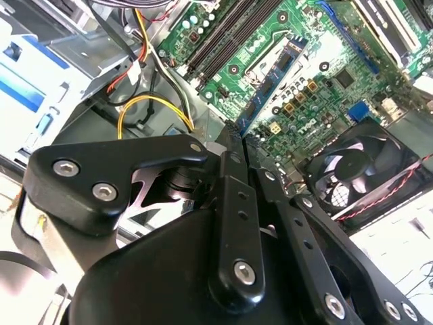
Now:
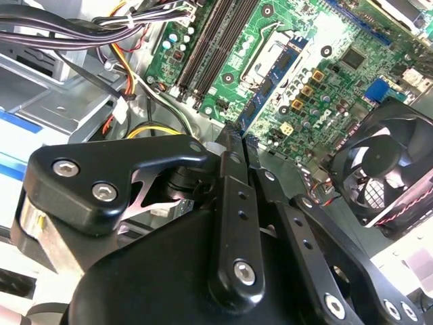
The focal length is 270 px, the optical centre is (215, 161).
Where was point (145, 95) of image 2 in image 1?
[154, 66]
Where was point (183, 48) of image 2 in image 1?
[200, 31]
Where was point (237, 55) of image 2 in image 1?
[246, 51]
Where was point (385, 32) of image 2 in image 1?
[376, 61]
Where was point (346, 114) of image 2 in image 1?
[329, 126]
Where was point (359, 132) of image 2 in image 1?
[336, 143]
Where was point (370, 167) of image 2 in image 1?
[341, 172]
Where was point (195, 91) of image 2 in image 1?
[202, 74]
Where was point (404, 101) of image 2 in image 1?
[380, 124]
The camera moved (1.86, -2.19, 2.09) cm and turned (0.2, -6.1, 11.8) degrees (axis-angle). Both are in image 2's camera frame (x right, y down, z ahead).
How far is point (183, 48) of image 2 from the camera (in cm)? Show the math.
In image 1: (200, 31)
Lens distortion: small
Without the rotation = (200, 31) rotated by (-0.2, 6.1, -11.8) degrees = (203, 36)
Shift in x = 203 − 183 = 20 px
Pixels from centre = 203 − 215 = -12 px
Depth = (focal length × move right − pixels from centre × move ahead) ÷ shift = (270 × 1.86 − (-12) × 2.09) ÷ 20 = (502.2 − (-25.08)) ÷ 20 = 527.28 ÷ 20 = 26.4 cm
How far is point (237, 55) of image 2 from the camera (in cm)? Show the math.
In image 1: (246, 51)
Lens distortion: small
Without the rotation = (246, 51) rotated by (-0.2, 6.1, -11.8) degrees = (252, 44)
Shift in x = 252 − 237 = 15 px
Pixels from centre = 252 − 215 = 37 px
Depth = (focal length × move right − pixels from centre × move ahead) ÷ shift = (270 × 1.86 − 37 × 2.09) ÷ 15 = (502.2 − 77.33) ÷ 15 = 424.87 ÷ 15 = 28.3 cm
